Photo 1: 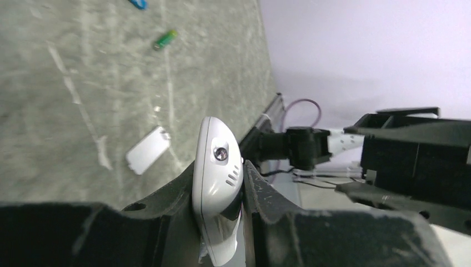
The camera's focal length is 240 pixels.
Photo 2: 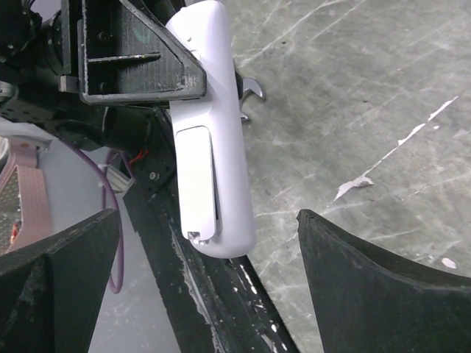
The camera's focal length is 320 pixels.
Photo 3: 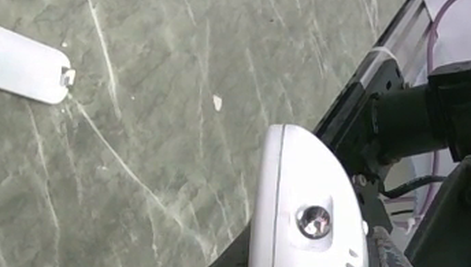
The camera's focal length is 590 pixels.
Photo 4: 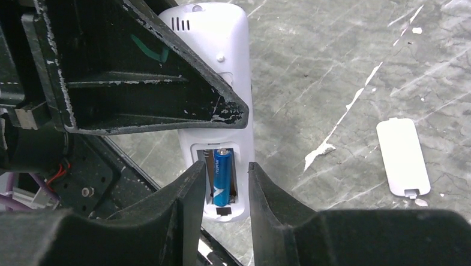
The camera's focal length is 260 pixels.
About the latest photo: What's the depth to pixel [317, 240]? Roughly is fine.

Measured from the camera, pixel [317, 240] is 0.03 metres away.

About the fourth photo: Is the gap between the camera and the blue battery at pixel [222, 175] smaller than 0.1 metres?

No.

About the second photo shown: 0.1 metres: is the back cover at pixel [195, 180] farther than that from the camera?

Yes.

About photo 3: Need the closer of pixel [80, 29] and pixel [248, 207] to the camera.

Depth-wise, of pixel [80, 29] and pixel [248, 207], the nearer is pixel [80, 29].

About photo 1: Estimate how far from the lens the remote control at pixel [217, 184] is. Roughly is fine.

The remote control at pixel [217, 184] sits 0.10 metres from the camera.

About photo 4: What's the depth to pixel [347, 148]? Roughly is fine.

The depth of pixel [347, 148] is 0.22 metres.

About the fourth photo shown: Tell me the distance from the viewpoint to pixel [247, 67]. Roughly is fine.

The camera sees pixel [247, 67] at a depth of 0.13 metres.

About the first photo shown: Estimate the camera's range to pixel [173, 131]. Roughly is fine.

The camera sees pixel [173, 131] at a depth of 0.30 metres.

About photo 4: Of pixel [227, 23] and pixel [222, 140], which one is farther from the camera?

Depth comparison of pixel [222, 140] and pixel [227, 23]: the farther is pixel [222, 140].

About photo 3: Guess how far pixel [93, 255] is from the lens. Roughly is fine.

The depth of pixel [93, 255] is 0.29 metres.

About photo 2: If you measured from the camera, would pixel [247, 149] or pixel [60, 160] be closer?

Out of pixel [247, 149] and pixel [60, 160], closest to the camera is pixel [247, 149].

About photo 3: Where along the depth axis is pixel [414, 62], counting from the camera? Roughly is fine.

Looking through the camera, pixel [414, 62] is about 0.67 metres away.

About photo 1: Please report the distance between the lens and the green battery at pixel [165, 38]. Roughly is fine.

The green battery at pixel [165, 38] lies at roughly 0.29 metres from the camera.

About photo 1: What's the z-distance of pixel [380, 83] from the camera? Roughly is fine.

Looking through the camera, pixel [380, 83] is about 0.66 metres away.

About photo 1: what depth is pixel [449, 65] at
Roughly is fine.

Pixel [449, 65] is at a depth of 0.59 metres.

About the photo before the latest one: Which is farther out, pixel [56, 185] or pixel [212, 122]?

Of pixel [56, 185] and pixel [212, 122], the camera is farther from pixel [212, 122].

